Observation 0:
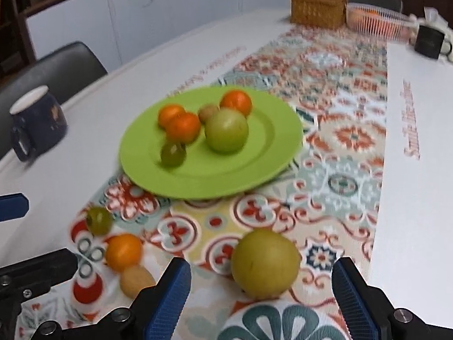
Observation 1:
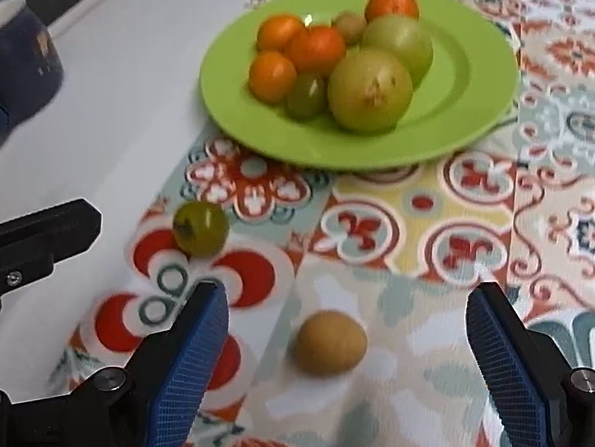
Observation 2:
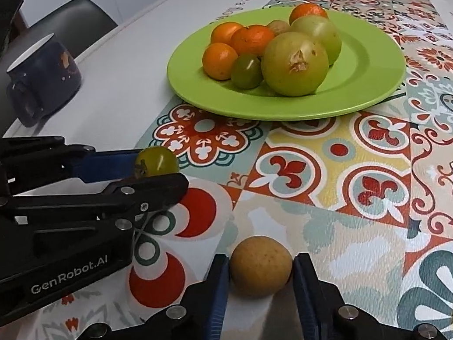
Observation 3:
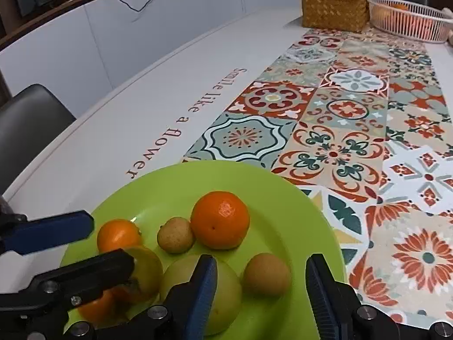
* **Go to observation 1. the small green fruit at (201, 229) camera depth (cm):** 20.7
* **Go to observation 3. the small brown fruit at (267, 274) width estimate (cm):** 3.0
